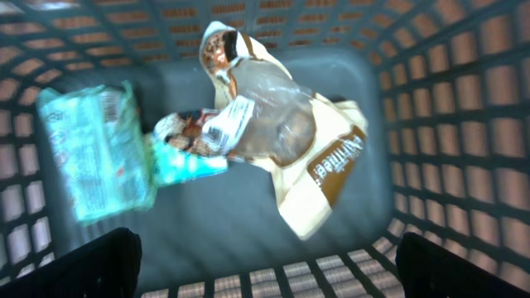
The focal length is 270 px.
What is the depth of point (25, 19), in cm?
17.7
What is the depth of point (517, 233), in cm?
18.0
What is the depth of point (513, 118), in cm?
17.3
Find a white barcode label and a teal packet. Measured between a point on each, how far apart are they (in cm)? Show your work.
White barcode label: at (224, 128), depth ≈ 22.0 cm
Teal packet: at (89, 116), depth ≈ 23.2 cm
Gap in the image plane ≈ 12.0 cm
Depth gap = 23.2 - 22.0 = 1.2 cm
Straight-line distance = √(gap in the image plane² + depth gap²) = √(12.0² + 1.2²) = 12.1 cm
